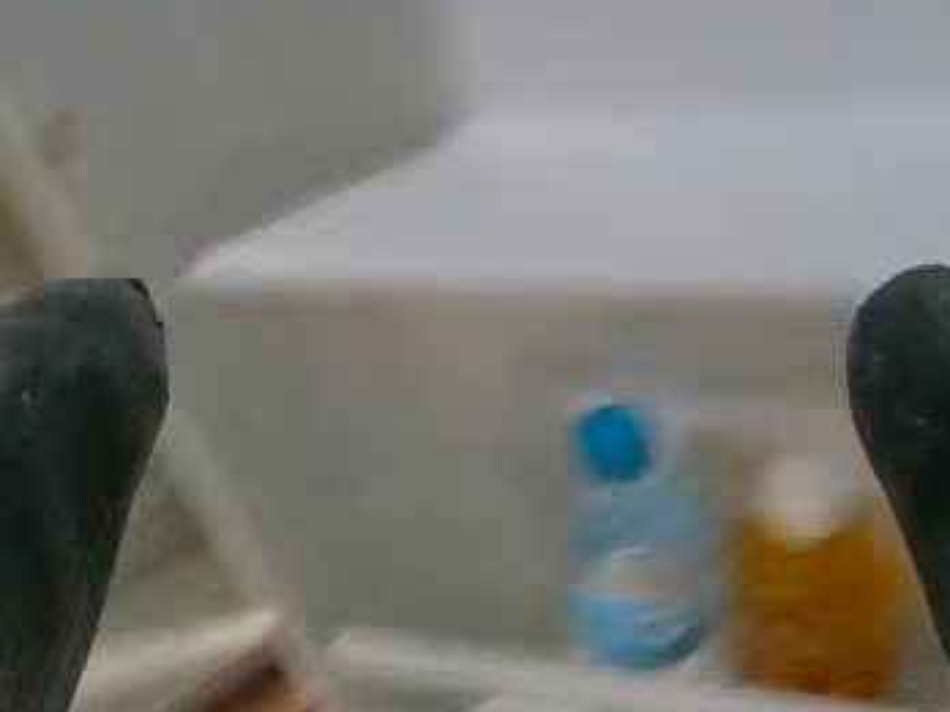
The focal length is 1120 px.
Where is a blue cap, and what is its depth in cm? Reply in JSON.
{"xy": [610, 435], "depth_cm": 41.3}
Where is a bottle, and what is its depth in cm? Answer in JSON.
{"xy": [645, 585], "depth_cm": 43.0}
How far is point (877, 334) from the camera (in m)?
0.100
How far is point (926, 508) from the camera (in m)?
0.090
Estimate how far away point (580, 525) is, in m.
0.456
